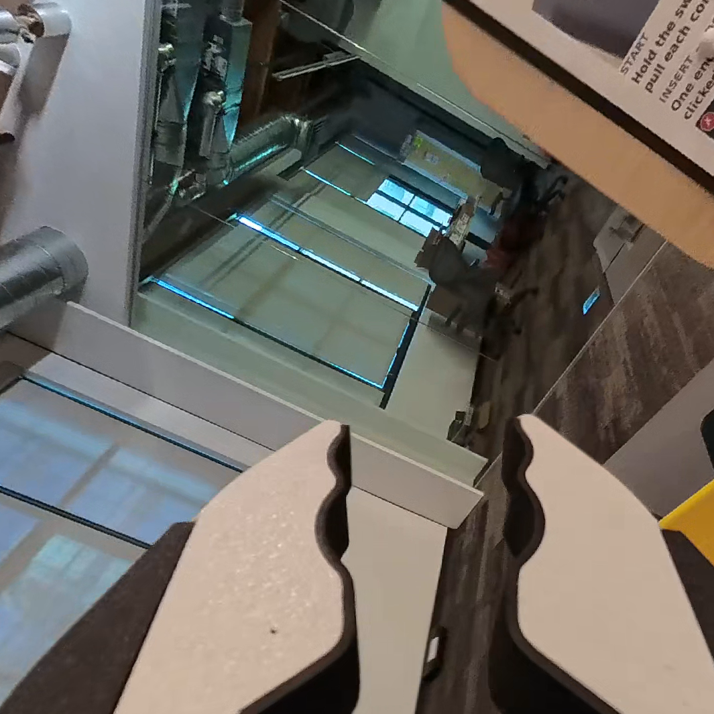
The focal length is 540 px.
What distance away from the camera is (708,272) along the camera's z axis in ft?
6.53

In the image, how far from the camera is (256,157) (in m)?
5.50

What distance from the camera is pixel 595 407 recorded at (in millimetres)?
2360

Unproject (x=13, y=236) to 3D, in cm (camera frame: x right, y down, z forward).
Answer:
(-182.3, -57.8, 343.4)

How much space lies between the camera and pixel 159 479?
10.629 feet

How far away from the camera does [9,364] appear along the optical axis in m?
3.44

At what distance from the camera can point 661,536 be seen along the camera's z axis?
0.264ft

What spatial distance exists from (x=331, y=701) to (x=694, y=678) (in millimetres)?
47

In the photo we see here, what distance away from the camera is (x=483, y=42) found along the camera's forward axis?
0.31 metres

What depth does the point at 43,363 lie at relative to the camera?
354.2 cm

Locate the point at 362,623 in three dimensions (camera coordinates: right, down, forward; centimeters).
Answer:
(2.9, 147.9, 277.8)

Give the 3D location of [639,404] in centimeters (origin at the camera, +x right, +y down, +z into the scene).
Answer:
(110.8, 19.1, 197.4)

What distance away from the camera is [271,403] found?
3383 mm

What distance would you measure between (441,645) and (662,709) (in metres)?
3.03
